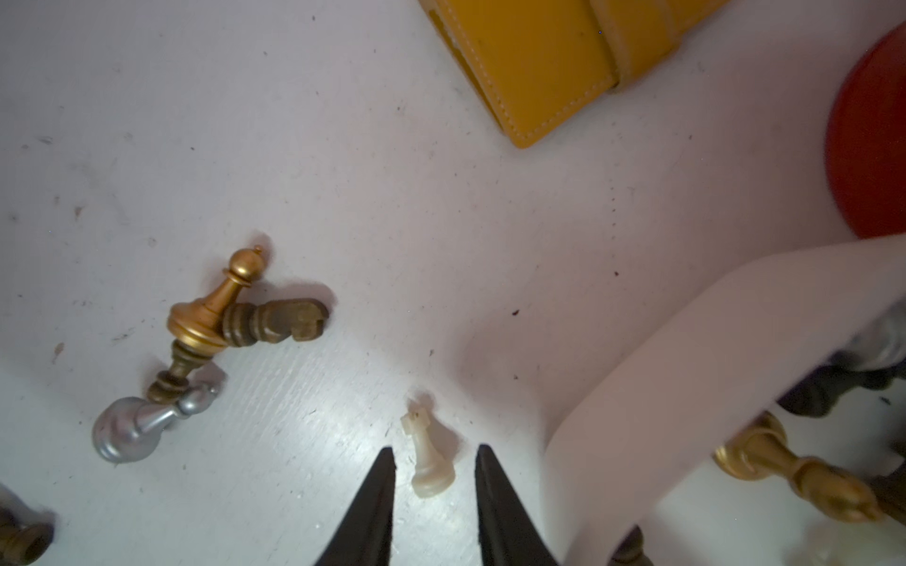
If the dark brass knight seen at (274, 320) were dragged vertically to the bottom of the photo, would the bottom-left quarter contain it?
(A) yes (B) no
Answer: (A) yes
If I pad the canvas so the silver pawn seen at (142, 426) ends up centred, which side needs the extra padding, right or left?
(A) right (B) left
Answer: (B) left
Is it true that the dark brass knight seen at (274, 320) is anywhere but the left half of the image?
(A) no (B) yes
Answer: (A) no
